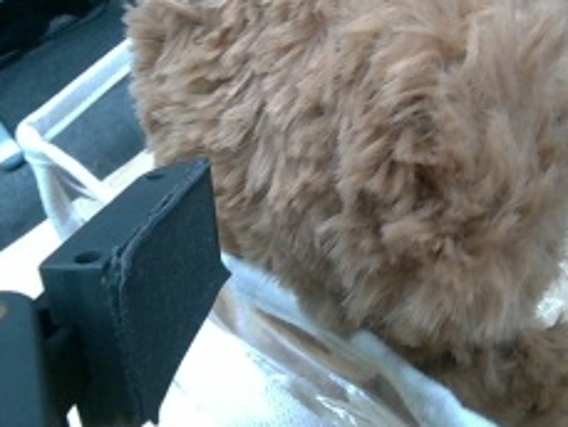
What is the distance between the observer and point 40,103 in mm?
1797

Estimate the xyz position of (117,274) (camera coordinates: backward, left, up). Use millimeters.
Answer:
(-75, 21, -8)

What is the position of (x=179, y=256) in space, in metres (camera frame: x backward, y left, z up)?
(-0.091, 0.016, -0.007)

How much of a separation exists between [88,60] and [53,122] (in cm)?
184.4

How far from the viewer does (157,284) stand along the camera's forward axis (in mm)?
84

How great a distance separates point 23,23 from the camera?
1.986 metres

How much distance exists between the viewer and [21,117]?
177.4 centimetres

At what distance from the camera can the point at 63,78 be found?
186.8 cm

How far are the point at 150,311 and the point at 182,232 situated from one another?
0.050ft

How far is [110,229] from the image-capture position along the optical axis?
0.082 metres

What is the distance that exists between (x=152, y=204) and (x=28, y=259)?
15.27 inches

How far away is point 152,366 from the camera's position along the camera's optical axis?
84 mm

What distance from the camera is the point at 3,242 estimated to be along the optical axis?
144.2 centimetres

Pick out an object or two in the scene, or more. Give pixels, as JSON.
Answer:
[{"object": "teddy", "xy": [400, 122]}]

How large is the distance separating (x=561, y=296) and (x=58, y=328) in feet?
0.990
